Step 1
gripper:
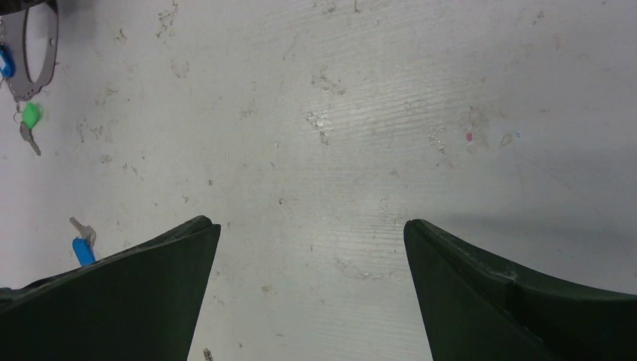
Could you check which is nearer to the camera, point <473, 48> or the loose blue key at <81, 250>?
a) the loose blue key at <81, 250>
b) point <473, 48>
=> b
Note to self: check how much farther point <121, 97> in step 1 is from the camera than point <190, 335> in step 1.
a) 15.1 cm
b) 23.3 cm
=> b
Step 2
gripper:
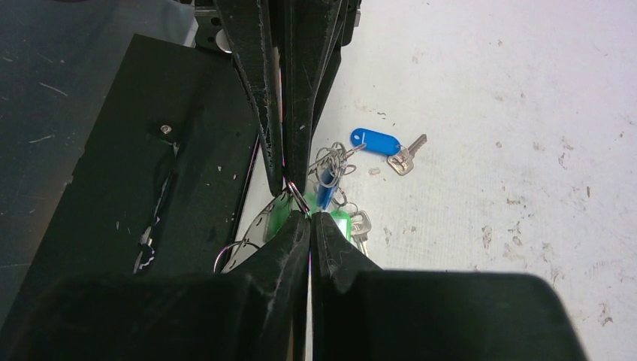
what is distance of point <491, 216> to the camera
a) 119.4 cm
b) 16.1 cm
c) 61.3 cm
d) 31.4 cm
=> d
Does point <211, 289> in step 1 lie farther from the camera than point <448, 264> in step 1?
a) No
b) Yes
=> b
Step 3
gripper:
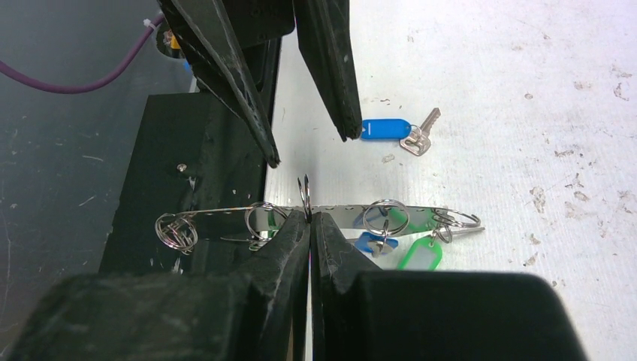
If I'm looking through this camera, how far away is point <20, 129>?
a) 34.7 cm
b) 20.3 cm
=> a
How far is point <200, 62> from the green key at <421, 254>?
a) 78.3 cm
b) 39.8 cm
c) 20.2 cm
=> c
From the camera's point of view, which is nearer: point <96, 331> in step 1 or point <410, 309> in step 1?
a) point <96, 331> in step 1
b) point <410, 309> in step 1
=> a
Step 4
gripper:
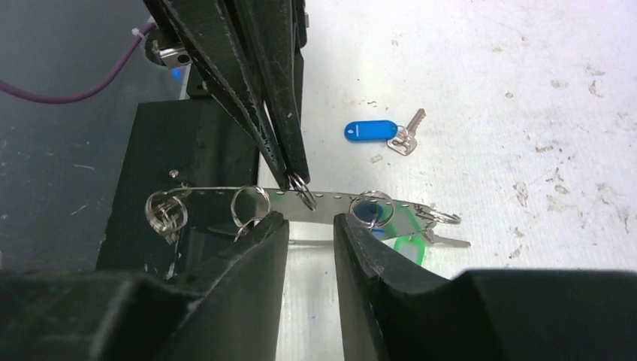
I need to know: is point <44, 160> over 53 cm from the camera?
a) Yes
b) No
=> b
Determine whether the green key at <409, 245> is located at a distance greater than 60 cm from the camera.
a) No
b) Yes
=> a
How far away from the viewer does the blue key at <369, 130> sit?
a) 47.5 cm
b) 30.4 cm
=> b
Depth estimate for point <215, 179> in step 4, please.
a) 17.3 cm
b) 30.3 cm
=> b
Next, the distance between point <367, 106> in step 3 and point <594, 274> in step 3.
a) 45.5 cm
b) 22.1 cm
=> b
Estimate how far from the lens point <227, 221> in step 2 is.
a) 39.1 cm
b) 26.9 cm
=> b
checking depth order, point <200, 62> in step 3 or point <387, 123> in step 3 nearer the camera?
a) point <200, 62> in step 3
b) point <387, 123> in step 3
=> a
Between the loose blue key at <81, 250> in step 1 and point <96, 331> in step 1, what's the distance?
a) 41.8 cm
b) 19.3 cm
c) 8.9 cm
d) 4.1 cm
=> a
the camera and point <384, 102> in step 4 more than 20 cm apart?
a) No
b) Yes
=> b
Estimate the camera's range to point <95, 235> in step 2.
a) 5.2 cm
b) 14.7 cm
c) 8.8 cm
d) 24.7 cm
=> d
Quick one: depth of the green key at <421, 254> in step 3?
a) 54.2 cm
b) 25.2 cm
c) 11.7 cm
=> b
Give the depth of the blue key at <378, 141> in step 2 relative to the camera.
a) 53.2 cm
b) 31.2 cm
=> b
